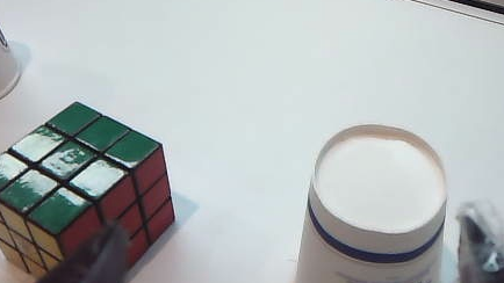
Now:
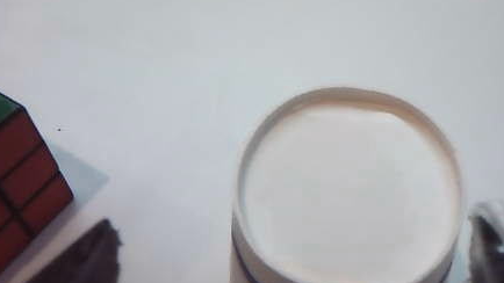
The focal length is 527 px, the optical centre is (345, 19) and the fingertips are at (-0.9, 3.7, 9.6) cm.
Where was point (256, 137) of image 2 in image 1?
[321, 153]
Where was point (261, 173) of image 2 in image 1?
[327, 173]
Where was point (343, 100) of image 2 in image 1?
[373, 133]
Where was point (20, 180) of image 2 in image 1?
[150, 198]
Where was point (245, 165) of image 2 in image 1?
[317, 168]
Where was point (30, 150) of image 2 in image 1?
[159, 176]
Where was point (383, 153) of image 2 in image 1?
[399, 163]
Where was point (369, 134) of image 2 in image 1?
[390, 153]
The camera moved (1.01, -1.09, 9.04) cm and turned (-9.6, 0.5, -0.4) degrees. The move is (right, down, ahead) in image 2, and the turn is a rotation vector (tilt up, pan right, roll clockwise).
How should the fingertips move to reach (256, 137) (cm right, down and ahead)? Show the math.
Match in image 1: (321, 153)
Lens distortion: small
Corrected for the turn = (321, 153) rotated by (9.6, -0.5, 0.4) degrees = (316, 62)
Parallax in y = 62 - 137 = -75 px
Pixels from centre = 62 - 19 = 43 px
Depth = (focal length * move down - pixels from centre * move ahead) / parallax = (527 * (-1.09) - 43 * 9.04) / (-75) = (-574.43 - 388.72) / (-75) = -963.15 / (-75) = 12.8 cm
Right of the camera = (x - centre x) * depth / focal length = (256 - 345) * 12.8 / 527 = -2.2 cm
Down from the camera = (y - centre y) * depth / focal length = (137 - 19) * 12.8 / 527 = 2.9 cm
From the fingertips = (right, down, depth) - fingertips = (-2.2, 2.9, 12.8) - (-0.9, 3.7, 9.6) = (-1.3, -0.8, 3.2) cm
Would closing now pinch that exact spot? no
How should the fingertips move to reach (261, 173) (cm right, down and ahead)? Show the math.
Match in image 1: (327, 173)
Lens distortion: small
Corrected for the turn = (327, 173) rotated by (9.6, -0.5, 0.4) degrees = (322, 81)
Parallax in y = 81 - 173 = -92 px
Pixels from centre = 81 - 19 = 62 px
Depth = (focal length * move down - pixels from centre * move ahead) / parallax = (527 * (-1.09) - 62 * 9.04) / (-92) = (-574.43 - 560.48) / (-92) = -1134.91 / (-92) = 12.3 cm
Right of the camera = (x - centre x) * depth / focal length = (261 - 345) * 12.3 / 527 = -2.0 cm
Down from the camera = (y - centre y) * depth / focal length = (173 - 19) * 12.3 / 527 = 3.6 cm
From the fingertips = (right, down, depth) - fingertips = (-2.0, 3.6, 12.3) - (-0.9, 3.7, 9.6) = (-1.1, -0.1, 2.7) cm
Would closing now pinch that exact spot? no
